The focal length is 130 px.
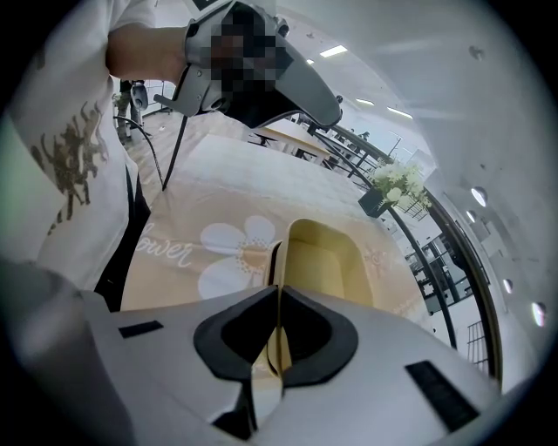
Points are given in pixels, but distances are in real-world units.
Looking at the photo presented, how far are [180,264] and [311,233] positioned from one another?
0.613ft

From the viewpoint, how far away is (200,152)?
1.114 ft

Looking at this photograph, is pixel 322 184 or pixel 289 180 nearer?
pixel 289 180

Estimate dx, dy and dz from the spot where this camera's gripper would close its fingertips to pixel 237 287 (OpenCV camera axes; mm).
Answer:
(-54, 39, 61)

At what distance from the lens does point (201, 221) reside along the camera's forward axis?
207mm

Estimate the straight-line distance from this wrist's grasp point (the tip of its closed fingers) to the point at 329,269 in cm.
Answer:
9.4

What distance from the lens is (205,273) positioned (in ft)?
0.526

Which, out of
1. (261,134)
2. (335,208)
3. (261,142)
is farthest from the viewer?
(261,142)

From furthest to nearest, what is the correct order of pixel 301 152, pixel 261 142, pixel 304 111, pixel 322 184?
pixel 261 142, pixel 301 152, pixel 322 184, pixel 304 111

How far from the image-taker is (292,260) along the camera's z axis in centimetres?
15.9

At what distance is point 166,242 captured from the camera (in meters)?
0.160

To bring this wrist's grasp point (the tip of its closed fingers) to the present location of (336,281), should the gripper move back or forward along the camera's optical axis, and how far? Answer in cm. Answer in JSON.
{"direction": "forward", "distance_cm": 5.3}

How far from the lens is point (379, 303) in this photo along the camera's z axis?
23.5 cm

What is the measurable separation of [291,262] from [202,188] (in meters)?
0.240

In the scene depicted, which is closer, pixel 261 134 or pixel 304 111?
pixel 304 111

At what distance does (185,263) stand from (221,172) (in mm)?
245

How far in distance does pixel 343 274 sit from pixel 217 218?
225 millimetres

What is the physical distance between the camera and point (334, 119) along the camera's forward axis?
9.5 centimetres

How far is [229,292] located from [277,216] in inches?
7.03

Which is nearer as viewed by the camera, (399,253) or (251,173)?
(251,173)

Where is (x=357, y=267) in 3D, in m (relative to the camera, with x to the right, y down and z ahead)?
(0.100, 0.062, 0.156)

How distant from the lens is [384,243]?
414mm

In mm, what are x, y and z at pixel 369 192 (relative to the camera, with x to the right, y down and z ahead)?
(369, -123, 487)

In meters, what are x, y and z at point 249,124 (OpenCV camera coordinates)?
(-0.038, -0.115, 0.133)

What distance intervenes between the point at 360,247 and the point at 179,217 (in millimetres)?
433

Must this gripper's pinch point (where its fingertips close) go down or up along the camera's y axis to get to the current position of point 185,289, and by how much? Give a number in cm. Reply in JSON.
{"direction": "down", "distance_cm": 3.6}

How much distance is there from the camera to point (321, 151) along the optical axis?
41.65 inches
